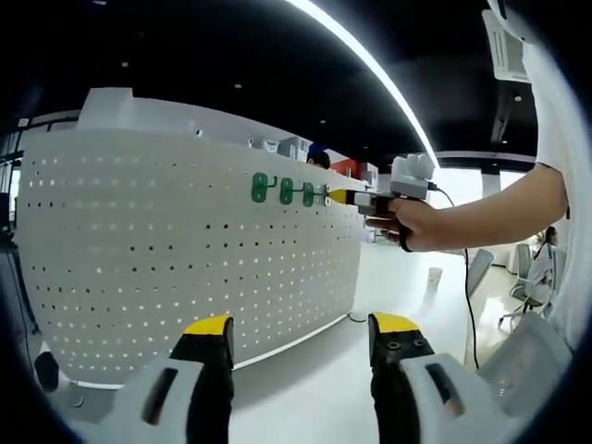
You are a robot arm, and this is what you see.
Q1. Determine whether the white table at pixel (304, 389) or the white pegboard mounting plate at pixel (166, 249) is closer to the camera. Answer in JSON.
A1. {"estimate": "white pegboard mounting plate"}

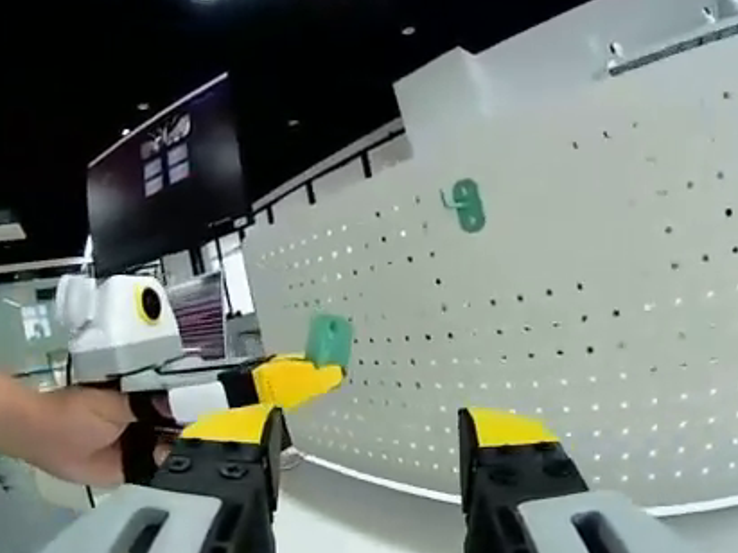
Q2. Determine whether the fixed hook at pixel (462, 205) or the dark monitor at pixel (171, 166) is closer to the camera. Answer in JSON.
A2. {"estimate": "fixed hook"}

